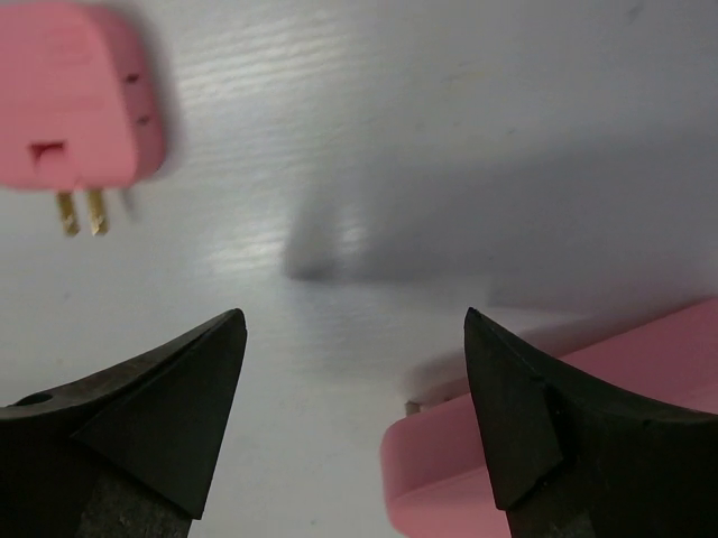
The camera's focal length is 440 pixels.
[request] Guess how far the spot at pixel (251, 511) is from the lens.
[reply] ~0.234 meters
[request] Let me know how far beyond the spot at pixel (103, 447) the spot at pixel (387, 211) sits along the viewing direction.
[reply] ~0.078 meters
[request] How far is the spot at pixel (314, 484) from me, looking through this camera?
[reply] ~0.216 meters
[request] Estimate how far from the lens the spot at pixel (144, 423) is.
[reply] ~0.085 meters
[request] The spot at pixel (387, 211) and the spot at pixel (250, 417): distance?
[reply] ~0.120 meters
